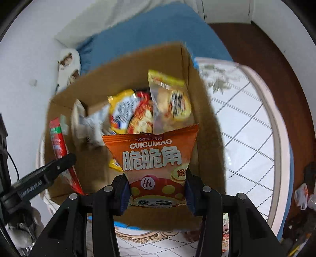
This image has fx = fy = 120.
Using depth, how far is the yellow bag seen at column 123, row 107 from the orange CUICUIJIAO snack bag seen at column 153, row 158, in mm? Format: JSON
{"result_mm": 185}
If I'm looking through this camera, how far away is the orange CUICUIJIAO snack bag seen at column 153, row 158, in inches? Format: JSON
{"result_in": 3.5}
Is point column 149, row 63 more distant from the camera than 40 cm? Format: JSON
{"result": false}
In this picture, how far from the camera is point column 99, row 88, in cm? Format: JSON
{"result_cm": 23.9}
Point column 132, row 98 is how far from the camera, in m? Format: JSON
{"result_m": 0.243}
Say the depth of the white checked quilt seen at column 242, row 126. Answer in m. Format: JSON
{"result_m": 0.198}
